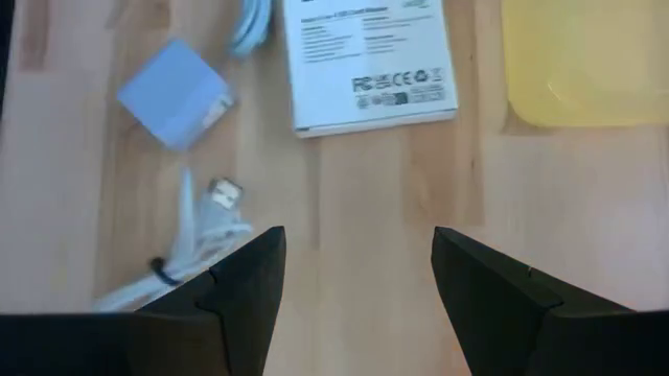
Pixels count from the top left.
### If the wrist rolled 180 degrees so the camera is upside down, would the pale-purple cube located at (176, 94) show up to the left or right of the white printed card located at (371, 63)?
right

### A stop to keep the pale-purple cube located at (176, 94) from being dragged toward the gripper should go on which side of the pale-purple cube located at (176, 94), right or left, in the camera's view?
right

